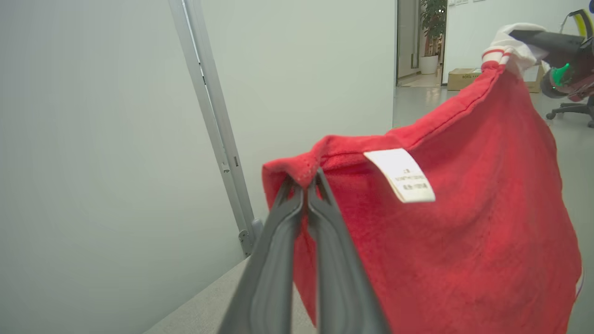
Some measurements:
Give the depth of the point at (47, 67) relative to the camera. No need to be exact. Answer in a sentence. The depth of the point at (47, 67) is 32 cm.
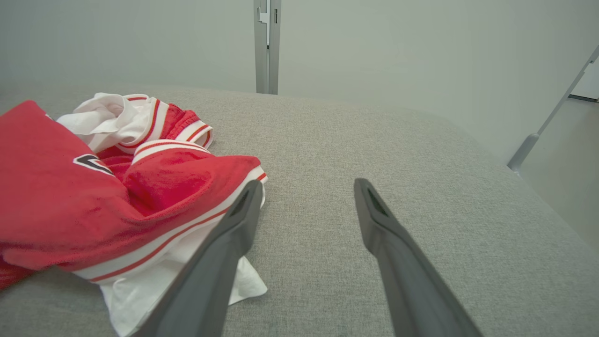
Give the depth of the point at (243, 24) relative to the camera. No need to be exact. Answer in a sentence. The depth of the point at (243, 24) is 61 cm.
